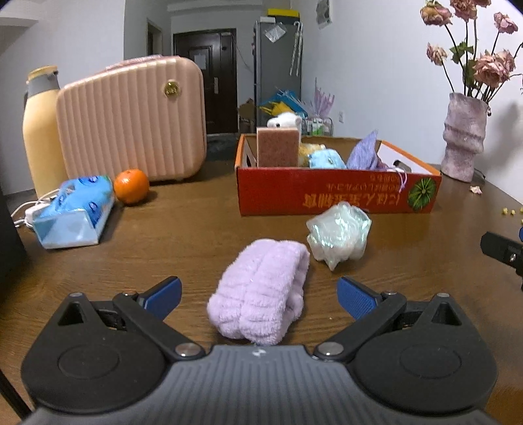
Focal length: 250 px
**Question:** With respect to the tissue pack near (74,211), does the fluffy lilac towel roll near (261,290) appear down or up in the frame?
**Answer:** down

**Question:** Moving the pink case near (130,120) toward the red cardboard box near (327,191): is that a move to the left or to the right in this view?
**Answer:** right

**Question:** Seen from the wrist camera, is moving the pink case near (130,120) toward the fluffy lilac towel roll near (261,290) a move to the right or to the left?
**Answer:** right

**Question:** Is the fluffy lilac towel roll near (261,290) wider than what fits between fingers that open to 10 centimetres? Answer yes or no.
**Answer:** No.

